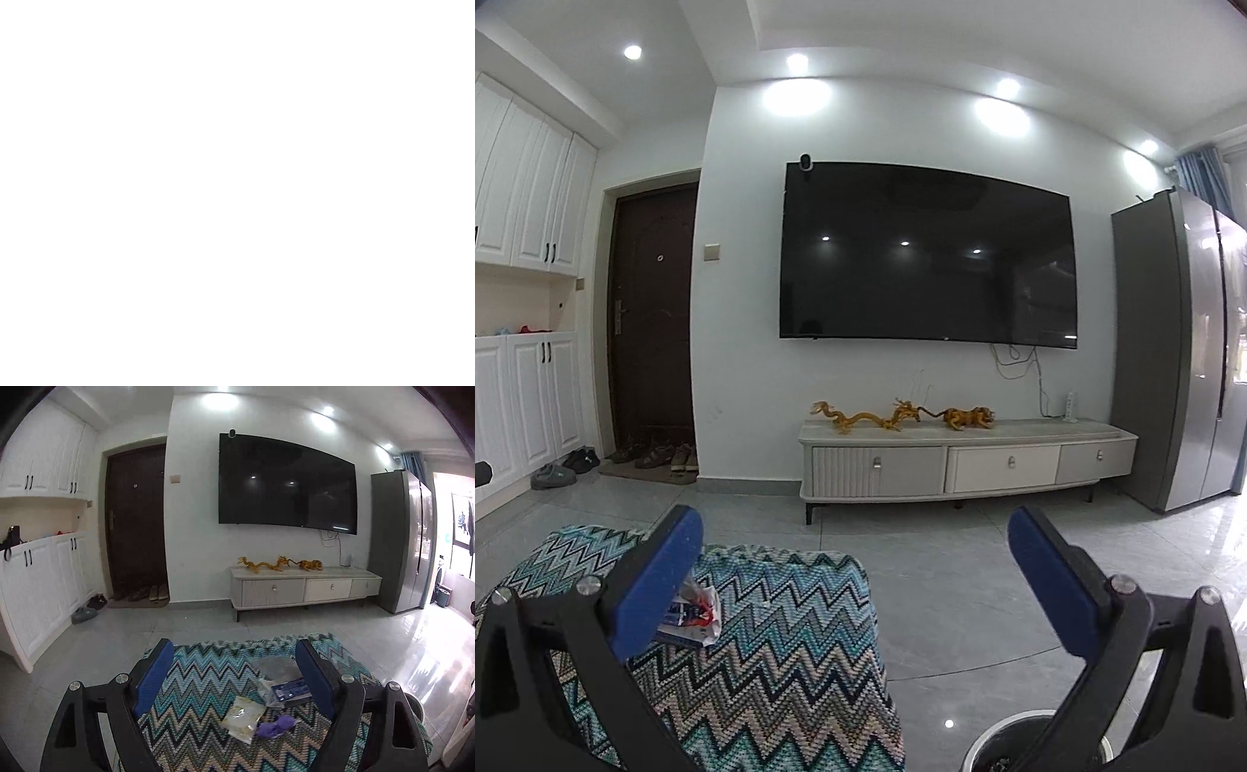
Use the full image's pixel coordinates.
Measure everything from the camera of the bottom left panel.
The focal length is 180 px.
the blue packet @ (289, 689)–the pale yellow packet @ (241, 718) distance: 4 inches
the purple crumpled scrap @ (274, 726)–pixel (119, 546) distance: 99 inches
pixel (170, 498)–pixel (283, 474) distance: 41 inches
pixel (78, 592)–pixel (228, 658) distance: 80 inches
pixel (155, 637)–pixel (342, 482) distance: 94 inches
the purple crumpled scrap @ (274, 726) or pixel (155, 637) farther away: Pixel (155, 637)
